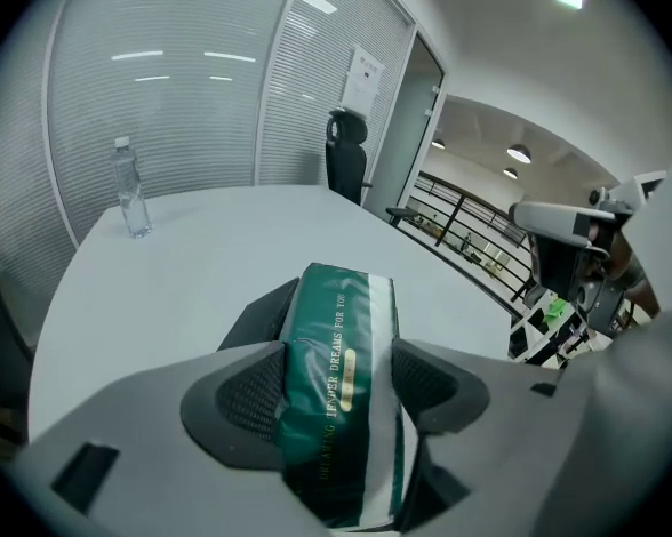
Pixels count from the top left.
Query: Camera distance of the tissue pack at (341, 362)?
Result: The camera depth at the tissue pack at (341, 362) is 85 millimetres.
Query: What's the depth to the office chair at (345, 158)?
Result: In camera coordinates, the office chair at (345, 158) has a depth of 794 millimetres.
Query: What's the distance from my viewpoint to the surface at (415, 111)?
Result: The range from the camera to the surface at (415, 111) is 1488 millimetres.
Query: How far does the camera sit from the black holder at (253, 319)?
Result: The camera depth at the black holder at (253, 319) is 187 millimetres.
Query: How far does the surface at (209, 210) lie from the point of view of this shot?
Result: In this image, the depth of the surface at (209, 210) is roughly 437 millimetres.
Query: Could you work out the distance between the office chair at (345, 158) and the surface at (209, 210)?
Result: The actual distance between the office chair at (345, 158) and the surface at (209, 210) is close to 688 millimetres.
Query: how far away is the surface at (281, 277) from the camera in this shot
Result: The distance from the camera to the surface at (281, 277) is 321 millimetres.
